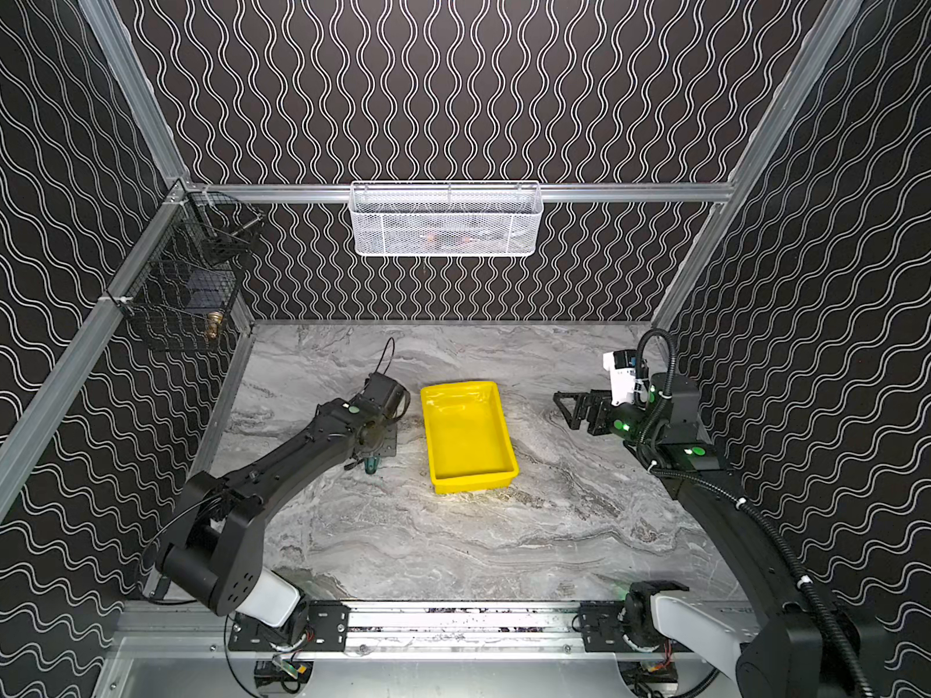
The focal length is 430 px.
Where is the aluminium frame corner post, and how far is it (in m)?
(802, 62), 0.762 m
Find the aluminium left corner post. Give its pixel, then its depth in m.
(114, 39), 0.722 m
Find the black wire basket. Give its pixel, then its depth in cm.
(187, 283), 93.0 cm
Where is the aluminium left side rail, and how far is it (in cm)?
(81, 378), 63.7 cm
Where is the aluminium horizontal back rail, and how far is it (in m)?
(194, 193), 0.926 m
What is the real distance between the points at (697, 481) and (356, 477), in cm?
64.2
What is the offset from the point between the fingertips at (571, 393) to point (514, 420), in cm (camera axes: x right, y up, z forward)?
-6.5, -7.7, 21.7
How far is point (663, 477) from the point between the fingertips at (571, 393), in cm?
25.3
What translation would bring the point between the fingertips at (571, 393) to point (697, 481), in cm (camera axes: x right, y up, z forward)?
7.1, -9.6, -26.9
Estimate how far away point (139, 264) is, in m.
0.77
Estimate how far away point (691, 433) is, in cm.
61.7
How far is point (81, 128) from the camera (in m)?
0.69
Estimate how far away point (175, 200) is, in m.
0.91
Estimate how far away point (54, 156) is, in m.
0.63
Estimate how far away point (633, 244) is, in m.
1.08
